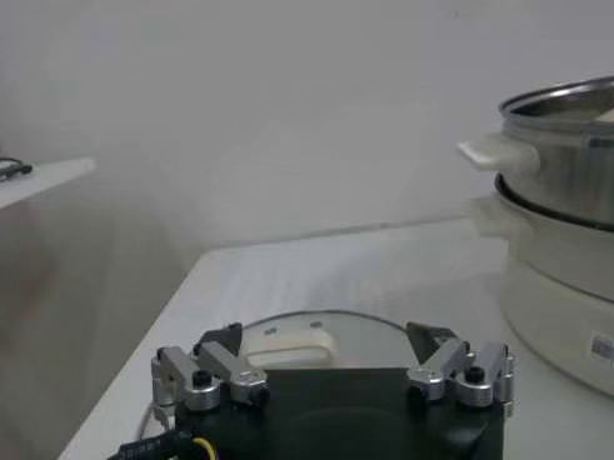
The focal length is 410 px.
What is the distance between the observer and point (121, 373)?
1.490ft

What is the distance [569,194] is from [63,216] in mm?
797

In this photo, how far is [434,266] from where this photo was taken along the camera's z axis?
1.878 ft

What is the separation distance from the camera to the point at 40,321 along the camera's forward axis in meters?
0.849

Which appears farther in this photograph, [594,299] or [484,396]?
[594,299]

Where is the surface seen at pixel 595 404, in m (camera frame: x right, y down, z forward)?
(0.228, 0.138, 0.322)

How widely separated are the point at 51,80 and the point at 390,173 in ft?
1.925

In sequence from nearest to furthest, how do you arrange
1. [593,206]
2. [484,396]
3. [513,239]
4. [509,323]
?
1. [484,396]
2. [593,206]
3. [513,239]
4. [509,323]

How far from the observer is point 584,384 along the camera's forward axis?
34.1 centimetres

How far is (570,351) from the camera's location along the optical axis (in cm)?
33.4

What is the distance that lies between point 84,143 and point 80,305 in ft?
1.102

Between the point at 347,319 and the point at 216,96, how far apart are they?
0.420 meters

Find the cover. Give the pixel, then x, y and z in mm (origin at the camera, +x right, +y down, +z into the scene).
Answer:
(325, 338), at (16, 92, 348)

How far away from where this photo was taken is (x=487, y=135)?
1.240 ft

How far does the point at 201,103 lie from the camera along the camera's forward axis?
674 millimetres

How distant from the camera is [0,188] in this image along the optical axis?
473 millimetres

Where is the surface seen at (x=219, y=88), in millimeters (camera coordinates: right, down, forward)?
(-142, -229, 664)

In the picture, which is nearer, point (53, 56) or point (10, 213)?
point (53, 56)
